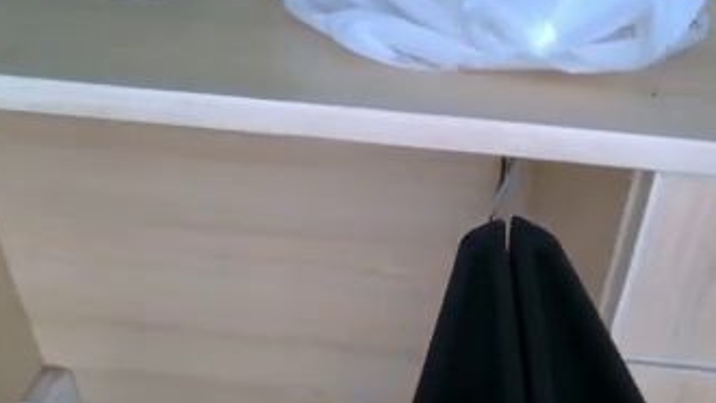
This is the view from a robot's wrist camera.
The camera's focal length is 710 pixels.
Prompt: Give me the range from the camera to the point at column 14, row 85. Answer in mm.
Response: approx. 381 millimeters

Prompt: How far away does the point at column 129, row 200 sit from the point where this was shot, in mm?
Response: approx. 957 millimeters

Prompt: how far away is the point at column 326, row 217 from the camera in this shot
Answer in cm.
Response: approx. 91.7 centimeters

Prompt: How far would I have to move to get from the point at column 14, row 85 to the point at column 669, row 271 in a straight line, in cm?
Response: approx. 35.1 centimeters

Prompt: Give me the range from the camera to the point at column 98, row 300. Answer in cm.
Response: approx. 106.9 centimeters

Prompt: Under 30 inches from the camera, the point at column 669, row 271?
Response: yes

